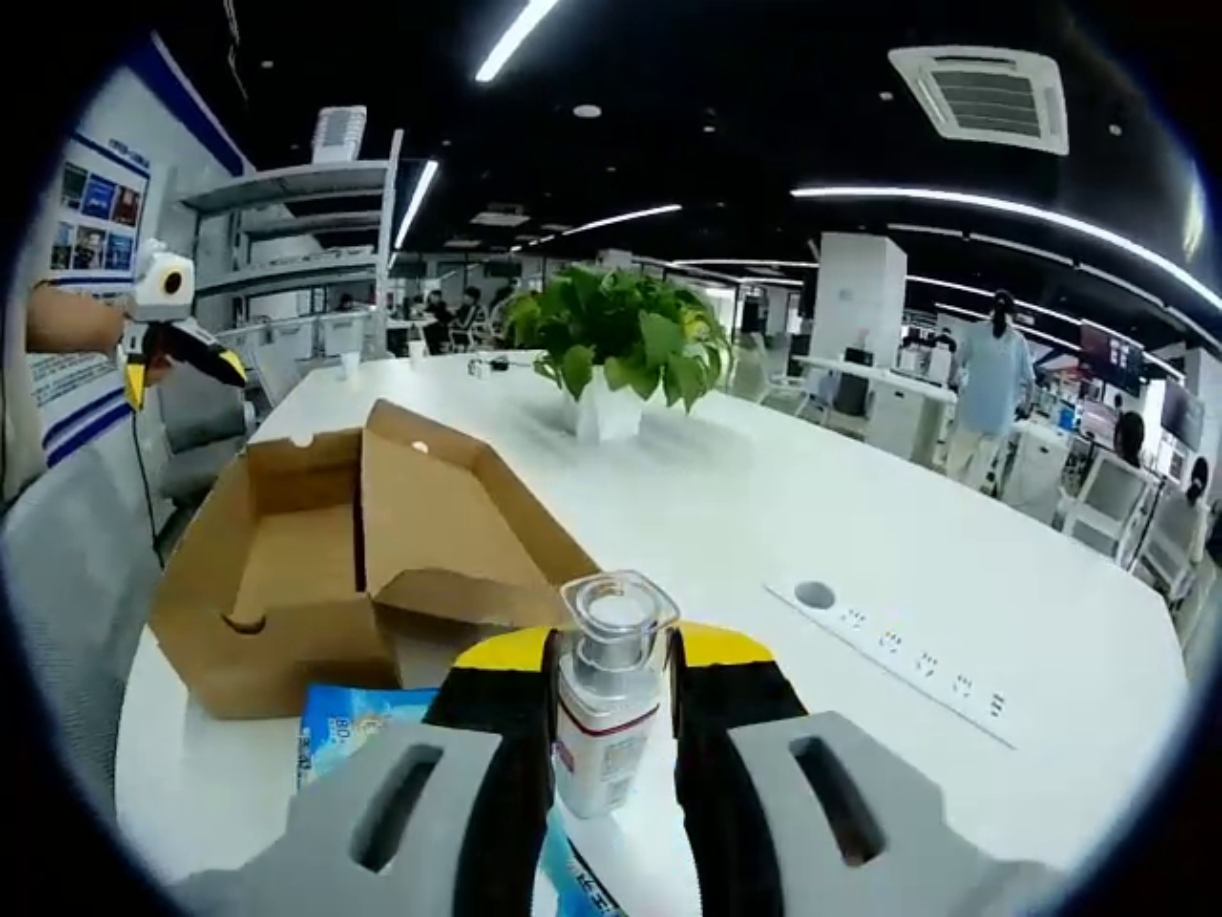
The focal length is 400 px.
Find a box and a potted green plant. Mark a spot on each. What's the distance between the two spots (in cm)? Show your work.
Box: at (325, 554), depth ~ 30.2 cm
Potted green plant: at (621, 344), depth ~ 57.2 cm
Offset in the image plane ~ 38.1 cm
Depth offset = 57.2 - 30.2 = 27.0 cm
Total distance = sqrt(offset in the image plane**2 + depth offset**2) = sqrt(38.1**2 + 27.0**2) = 46.7 cm
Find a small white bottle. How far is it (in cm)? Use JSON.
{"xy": [608, 736], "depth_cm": 9.5}
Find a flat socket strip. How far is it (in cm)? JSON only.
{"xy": [898, 650], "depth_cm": 23.8}
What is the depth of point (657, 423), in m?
0.791
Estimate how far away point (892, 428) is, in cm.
239.7
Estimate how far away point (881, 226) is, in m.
3.792
